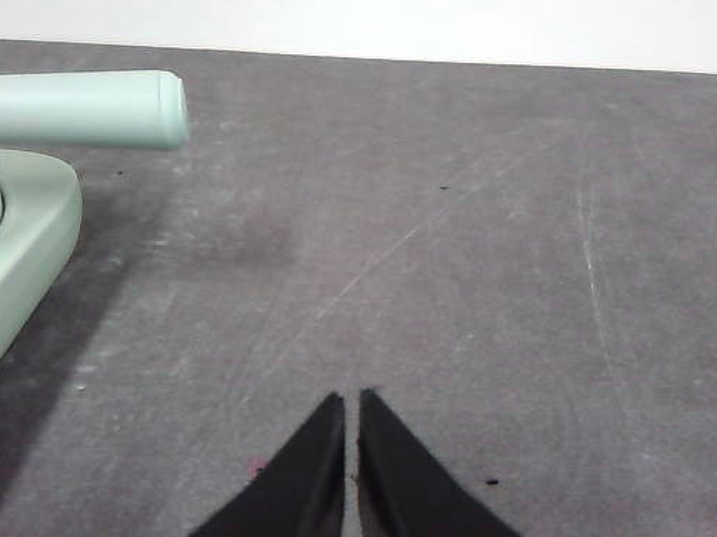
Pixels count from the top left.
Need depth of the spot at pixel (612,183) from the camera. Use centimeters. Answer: 47.0 cm
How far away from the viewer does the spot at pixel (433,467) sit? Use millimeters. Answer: 92 mm
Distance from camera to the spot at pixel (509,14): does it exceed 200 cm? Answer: Nope
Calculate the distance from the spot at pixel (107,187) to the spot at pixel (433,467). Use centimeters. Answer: 38.5 cm
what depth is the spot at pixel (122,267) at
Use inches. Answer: 13.9 in
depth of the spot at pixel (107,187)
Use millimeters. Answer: 424 mm
